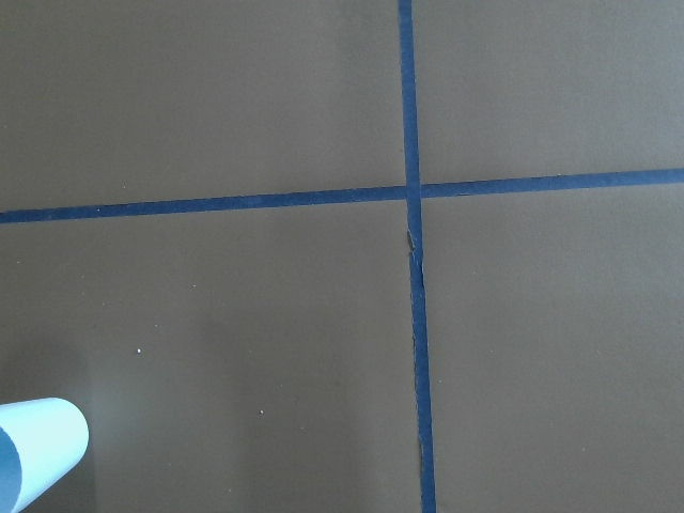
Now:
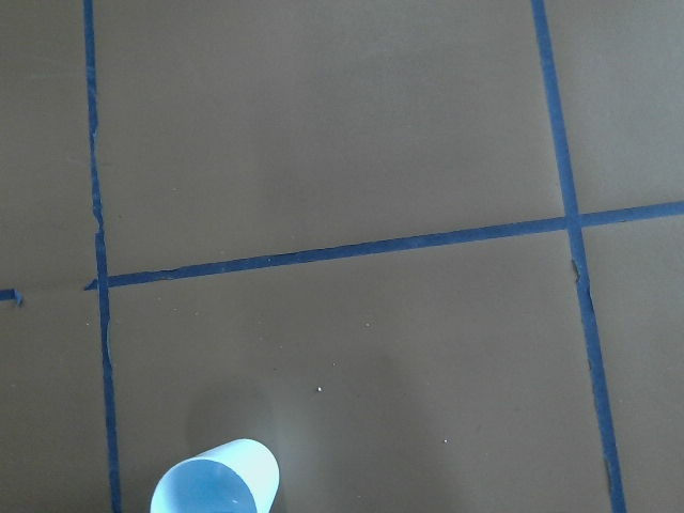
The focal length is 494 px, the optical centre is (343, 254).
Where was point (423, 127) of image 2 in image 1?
[270, 79]
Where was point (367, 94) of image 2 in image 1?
[215, 39]
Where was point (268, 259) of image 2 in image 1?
[98, 208]
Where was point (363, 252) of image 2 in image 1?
[197, 209]
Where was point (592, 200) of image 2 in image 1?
[435, 170]
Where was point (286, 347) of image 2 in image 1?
[109, 304]
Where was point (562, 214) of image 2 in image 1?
[403, 183]
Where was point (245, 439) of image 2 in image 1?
[55, 398]
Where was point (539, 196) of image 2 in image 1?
[381, 162]
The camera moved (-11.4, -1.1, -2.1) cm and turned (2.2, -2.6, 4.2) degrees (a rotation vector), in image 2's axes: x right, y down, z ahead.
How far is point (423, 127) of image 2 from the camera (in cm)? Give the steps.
Same point in image 1: (270, 79)
Lens distortion: small
Corrected for the turn = (270, 79) rotated by (-2.2, 2.6, -4.2) degrees = (282, 106)
Shift in x = 282 - 423 = -141 px
Pixels from centre = 282 - 343 = -61 px
Depth = (focal length * move right - pixels from centre * move ahead) / shift = (494 * (-11.4) - (-61) * (-2.1)) / (-141) = (-5631.6 - 128.1) / (-141) = -5759.7 / (-141) = 40.8 cm
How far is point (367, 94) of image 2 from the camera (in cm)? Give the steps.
Same point in image 1: (215, 39)
Lens distortion: small
Corrected for the turn = (215, 39) rotated by (-2.2, 2.6, -4.2) degrees = (226, 72)
Shift in x = 226 - 367 = -141 px
Pixels from centre = 226 - 343 = -117 px
Depth = (focal length * move right - pixels from centre * move ahead) / shift = (494 * (-11.4) - (-117) * (-2.1)) / (-141) = (-5631.6 - 245.7) / (-141) = -5877.3 / (-141) = 41.7 cm
